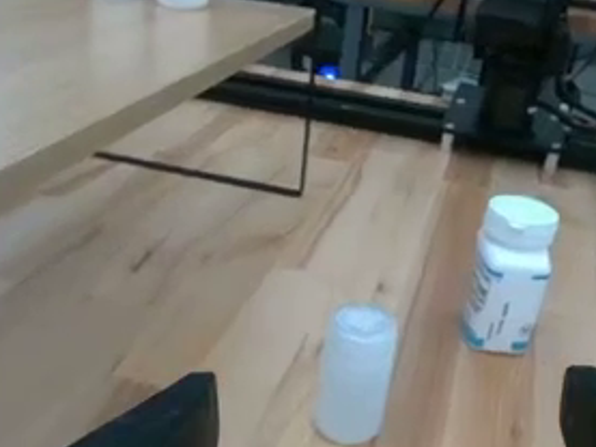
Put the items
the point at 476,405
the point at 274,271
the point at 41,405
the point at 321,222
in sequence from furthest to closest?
1. the point at 321,222
2. the point at 274,271
3. the point at 476,405
4. the point at 41,405

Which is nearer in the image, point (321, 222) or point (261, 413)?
point (261, 413)

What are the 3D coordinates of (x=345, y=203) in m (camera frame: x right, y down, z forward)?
(0.040, -0.016, 0.587)

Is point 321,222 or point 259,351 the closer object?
point 259,351

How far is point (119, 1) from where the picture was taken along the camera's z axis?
18.72 inches

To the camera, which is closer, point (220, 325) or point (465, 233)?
point (220, 325)

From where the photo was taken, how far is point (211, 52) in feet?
1.216

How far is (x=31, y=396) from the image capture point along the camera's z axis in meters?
0.337

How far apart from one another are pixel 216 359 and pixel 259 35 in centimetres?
19.2

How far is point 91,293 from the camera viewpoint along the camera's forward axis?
16.82 inches

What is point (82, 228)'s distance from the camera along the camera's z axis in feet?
1.640

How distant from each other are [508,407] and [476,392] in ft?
0.062

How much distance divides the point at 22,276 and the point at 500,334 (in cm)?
29.4

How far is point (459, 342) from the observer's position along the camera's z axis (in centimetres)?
41.3

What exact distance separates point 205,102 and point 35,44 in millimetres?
459

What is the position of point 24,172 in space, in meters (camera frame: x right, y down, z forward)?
(-0.084, -0.015, 0.219)

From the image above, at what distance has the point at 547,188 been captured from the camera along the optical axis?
2.182ft

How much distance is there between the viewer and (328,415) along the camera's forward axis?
0.321 metres

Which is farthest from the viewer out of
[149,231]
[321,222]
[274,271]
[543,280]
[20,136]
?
[321,222]

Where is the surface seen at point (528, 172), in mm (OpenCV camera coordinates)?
(232, -50, 699)

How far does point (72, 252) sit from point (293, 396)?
200 mm

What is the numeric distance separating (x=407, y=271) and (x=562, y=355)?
0.399 ft

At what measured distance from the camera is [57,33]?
0.374 m
